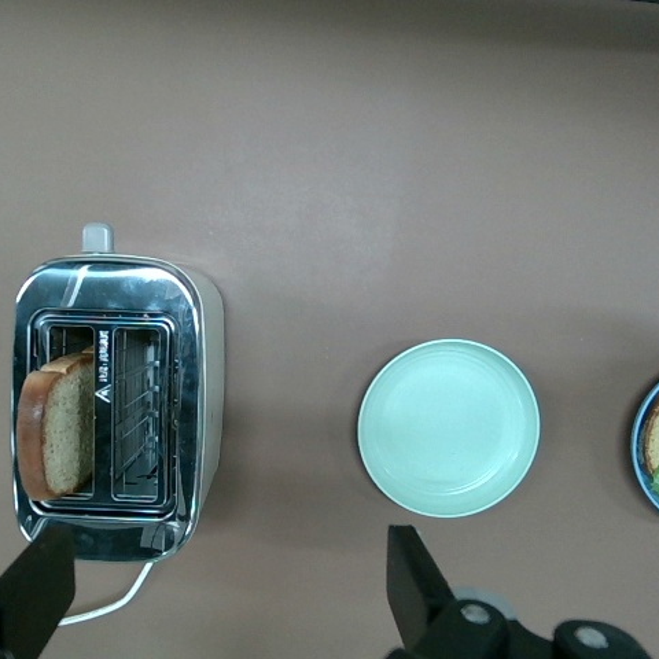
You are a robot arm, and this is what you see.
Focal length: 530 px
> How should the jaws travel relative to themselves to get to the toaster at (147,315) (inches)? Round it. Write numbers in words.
left: three inches; up: two inches; forward: ten inches
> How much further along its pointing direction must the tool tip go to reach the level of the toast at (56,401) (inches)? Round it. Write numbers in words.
nine inches
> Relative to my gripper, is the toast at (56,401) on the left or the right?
left
